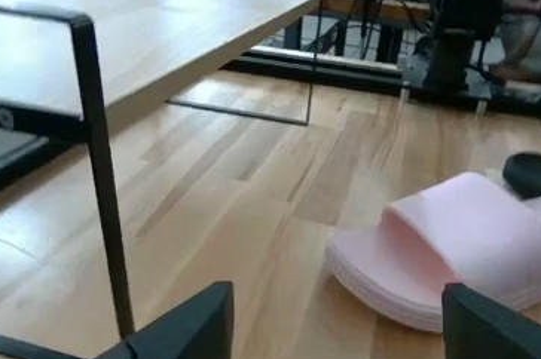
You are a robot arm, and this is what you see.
1. Measuring the wide strap seen at (479, 227)'s sideways offset from the gripper along the camera's right-to-left axis, is it positive or negative?
negative
2. Which way, left or right, should the robot turn its wrist to bring the pink slide seen at (525, 249) to the middle of the picture?
right
3. Which way should the camera turn, right or left, for the wide strap seen at (479, 227) to still be visible after whatever is at the centre of the current view has left the frame?
right
